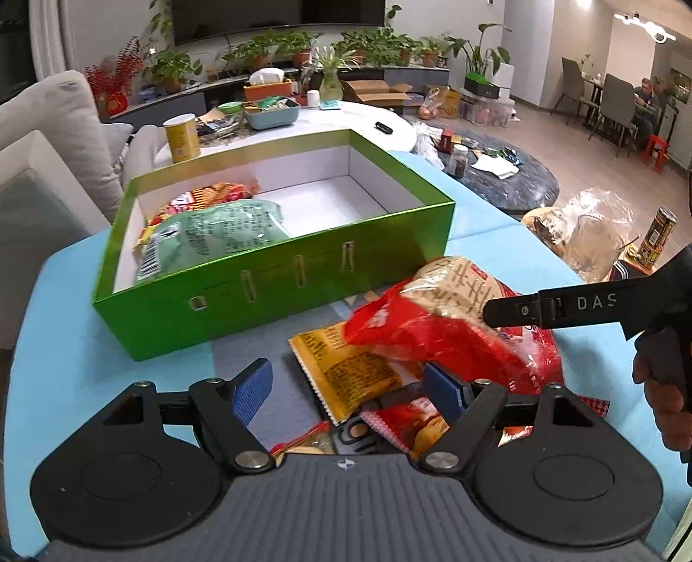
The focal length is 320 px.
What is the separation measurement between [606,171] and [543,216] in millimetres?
2658

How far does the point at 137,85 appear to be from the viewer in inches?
60.33

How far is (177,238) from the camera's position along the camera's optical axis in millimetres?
203

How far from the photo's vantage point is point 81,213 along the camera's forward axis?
34.8 centimetres

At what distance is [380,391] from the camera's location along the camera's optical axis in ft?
0.634

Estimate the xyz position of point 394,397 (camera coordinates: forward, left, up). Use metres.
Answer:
(0.199, -0.032, -0.069)

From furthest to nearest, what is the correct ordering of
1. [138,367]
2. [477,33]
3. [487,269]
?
[477,33]
[487,269]
[138,367]

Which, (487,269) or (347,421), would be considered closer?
(347,421)

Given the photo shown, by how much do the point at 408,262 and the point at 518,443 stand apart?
212mm

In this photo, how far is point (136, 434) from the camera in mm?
61

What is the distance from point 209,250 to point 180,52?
2348 mm

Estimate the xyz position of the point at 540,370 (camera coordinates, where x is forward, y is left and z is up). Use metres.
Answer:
(0.154, -0.110, -0.045)

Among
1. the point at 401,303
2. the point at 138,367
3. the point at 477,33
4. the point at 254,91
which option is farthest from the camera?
the point at 477,33

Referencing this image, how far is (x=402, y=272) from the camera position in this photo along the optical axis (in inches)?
10.59

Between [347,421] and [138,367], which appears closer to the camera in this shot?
[347,421]

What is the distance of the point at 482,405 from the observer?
0.277ft

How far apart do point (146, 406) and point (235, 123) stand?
98.5 cm

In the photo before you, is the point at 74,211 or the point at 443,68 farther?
the point at 443,68

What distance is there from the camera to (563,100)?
10.091 ft

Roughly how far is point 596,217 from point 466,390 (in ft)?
1.547

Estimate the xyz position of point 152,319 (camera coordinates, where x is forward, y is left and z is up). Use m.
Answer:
(0.193, 0.133, -0.020)

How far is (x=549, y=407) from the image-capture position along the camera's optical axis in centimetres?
7.5

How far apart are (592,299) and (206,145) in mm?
939
